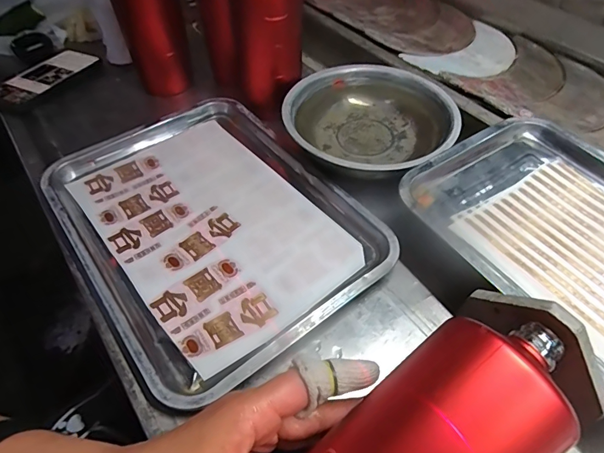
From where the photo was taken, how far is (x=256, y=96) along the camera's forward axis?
22.15 inches

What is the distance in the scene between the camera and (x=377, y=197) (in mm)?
467

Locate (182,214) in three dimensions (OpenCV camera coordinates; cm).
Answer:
(-13.3, -1.4, 45.4)

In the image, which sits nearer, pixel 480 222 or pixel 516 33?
pixel 480 222

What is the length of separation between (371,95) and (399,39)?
17.5 cm

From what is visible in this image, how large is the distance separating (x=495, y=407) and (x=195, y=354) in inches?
9.10

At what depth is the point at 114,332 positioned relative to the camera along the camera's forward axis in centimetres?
34.5

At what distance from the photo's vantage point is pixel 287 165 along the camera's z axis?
0.504m

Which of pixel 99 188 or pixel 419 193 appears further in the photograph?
pixel 99 188

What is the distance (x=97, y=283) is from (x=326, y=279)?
0.215 metres

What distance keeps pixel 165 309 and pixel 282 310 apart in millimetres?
108

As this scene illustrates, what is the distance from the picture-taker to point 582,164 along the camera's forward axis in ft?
1.404

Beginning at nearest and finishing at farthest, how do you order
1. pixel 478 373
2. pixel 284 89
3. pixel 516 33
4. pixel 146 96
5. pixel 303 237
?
pixel 478 373, pixel 303 237, pixel 284 89, pixel 146 96, pixel 516 33

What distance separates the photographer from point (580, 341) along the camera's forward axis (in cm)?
22.9

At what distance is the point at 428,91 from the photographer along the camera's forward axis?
523 millimetres

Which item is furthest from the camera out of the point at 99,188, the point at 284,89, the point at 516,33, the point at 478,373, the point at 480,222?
the point at 516,33

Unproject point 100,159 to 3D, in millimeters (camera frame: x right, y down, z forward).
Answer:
(-247, -82, 499)

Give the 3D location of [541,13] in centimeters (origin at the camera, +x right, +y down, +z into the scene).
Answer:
(39.9, -35.5, 67.7)

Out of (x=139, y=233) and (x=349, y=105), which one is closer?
(x=139, y=233)

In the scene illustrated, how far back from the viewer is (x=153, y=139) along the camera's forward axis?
525mm

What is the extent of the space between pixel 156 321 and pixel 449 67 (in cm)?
52.7

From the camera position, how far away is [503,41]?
2.097ft

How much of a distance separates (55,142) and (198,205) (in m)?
0.239
